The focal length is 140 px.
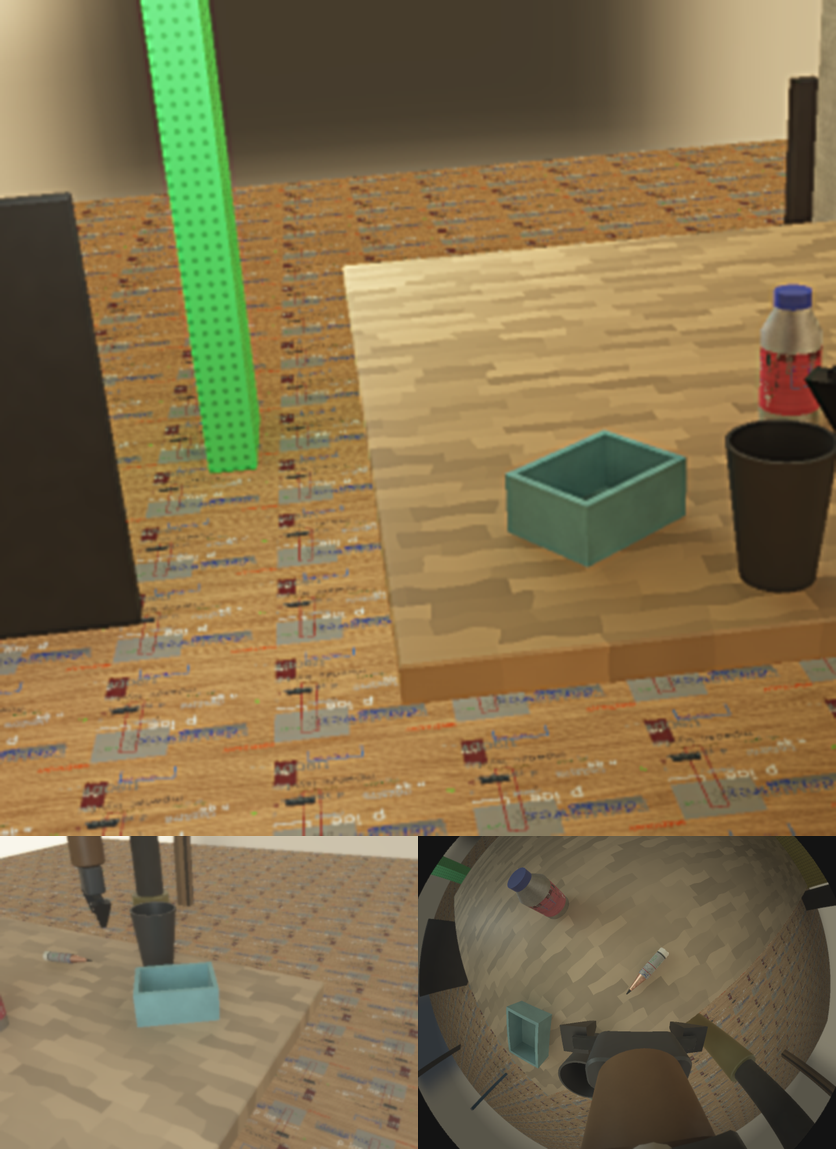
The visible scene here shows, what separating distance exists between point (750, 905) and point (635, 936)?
27.9 cm

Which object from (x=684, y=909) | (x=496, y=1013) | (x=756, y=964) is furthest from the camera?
(x=756, y=964)

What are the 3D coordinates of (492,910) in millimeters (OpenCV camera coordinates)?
(-337, -206, 199)

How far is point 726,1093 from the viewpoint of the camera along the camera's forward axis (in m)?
1.117

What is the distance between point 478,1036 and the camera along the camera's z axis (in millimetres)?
1066

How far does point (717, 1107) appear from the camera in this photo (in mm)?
1175

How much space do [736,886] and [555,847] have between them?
1.343ft

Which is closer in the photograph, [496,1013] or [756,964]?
[496,1013]

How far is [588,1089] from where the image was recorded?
17.1 cm

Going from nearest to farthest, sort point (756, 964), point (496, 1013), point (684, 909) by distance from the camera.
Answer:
1. point (684, 909)
2. point (496, 1013)
3. point (756, 964)

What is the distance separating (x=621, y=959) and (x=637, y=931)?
0.171ft

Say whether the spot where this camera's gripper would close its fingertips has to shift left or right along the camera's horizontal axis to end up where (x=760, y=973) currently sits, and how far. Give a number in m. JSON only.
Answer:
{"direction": "right", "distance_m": 1.166}

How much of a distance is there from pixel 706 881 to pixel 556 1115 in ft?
8.044

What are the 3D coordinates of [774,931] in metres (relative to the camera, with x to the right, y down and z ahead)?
(0.367, -0.153, 0.193)

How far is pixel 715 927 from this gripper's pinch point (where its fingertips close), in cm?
22.3

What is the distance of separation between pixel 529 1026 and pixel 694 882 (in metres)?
0.433

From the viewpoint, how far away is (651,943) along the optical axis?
0.703 ft

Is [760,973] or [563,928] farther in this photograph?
[760,973]

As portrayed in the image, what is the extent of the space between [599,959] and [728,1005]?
3.601 feet

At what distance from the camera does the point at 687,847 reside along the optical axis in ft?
0.555

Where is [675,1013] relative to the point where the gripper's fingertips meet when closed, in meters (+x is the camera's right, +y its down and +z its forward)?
(0.075, -0.002, 0.072)

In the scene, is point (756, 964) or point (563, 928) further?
point (756, 964)

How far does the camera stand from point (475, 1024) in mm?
1033

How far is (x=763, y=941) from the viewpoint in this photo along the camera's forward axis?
0.201 meters

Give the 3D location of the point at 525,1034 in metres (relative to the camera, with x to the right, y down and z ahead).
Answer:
(-0.222, 0.092, 0.248)

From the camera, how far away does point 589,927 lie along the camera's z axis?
0.693 feet
